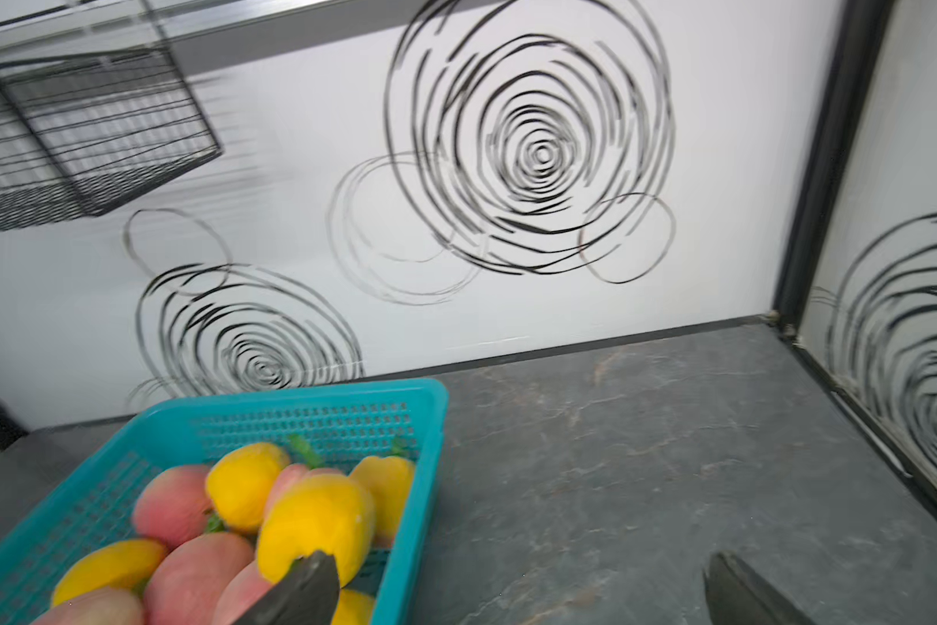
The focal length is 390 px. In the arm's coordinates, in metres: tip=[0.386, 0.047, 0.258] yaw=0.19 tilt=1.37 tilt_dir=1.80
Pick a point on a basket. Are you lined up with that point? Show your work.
Basket: at (433, 442)
Where the gripper would land if it went straight down: below the picture
Error right in the picture: about -0.115 m
Error up in the picture: about 0.144 m
Picture right, in the arm's axes = (cos(yaw), sin(yaw)) = (cos(0.19), sin(0.19)) = (0.982, 0.189)
Picture up, in the arm's axes = (-sin(yaw), cos(yaw)) = (-0.189, 0.982)
Move = error right * picture right + error up * picture up = -0.115 * (0.982, 0.189) + 0.144 * (-0.189, 0.982) = (-0.140, 0.120) m
Target = tip + move = (0.386, 0.047) + (-0.140, 0.120) = (0.246, 0.167) m
Distance to move = sqrt((-0.140)^2 + 0.120^2) = 0.184 m
Lined up (within 0.02 m)? 0.184 >= 0.02, so no
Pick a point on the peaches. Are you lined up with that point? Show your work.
Peaches: at (200, 588)
Where the gripper would land if it went straight down: below the picture
Error right in the picture: about -0.302 m
Error up in the picture: about 0.066 m
Picture right, in the arm's axes = (cos(yaw), sin(yaw)) = (cos(0.19), sin(0.19)) = (0.982, 0.189)
Picture up, in the arm's axes = (-sin(yaw), cos(yaw)) = (-0.189, 0.982)
Move = error right * picture right + error up * picture up = -0.302 * (0.982, 0.189) + 0.066 * (-0.189, 0.982) = (-0.309, 0.008) m
Target = tip + move = (0.386, 0.047) + (-0.309, 0.008) = (0.077, 0.055) m
Distance to move = sqrt((-0.309)^2 + 0.008^2) = 0.309 m
Lined up (within 0.02 m)? 0.309 >= 0.02, so no
